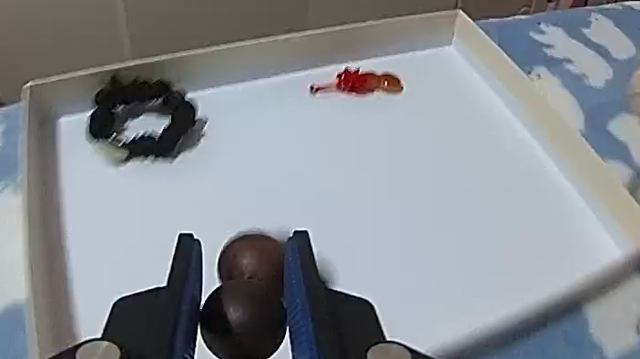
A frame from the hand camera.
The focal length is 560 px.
Query: Would a person facing the camera need to reach to their right to get the black scrunchie?
Options: yes | no
Result: yes
Query: Mirror this picture across its horizontal midline: is the black scrunchie now right or left of centre?
Options: right | left
Result: left
